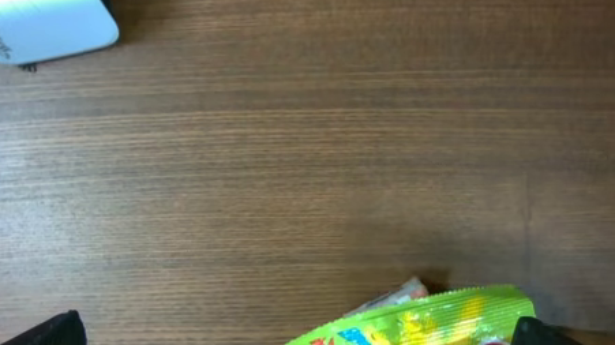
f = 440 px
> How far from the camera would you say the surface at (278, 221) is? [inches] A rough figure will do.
About 11 inches
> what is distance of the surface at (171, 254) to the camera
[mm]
About 282 millimetres
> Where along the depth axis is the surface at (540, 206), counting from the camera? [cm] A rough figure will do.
About 29 centimetres
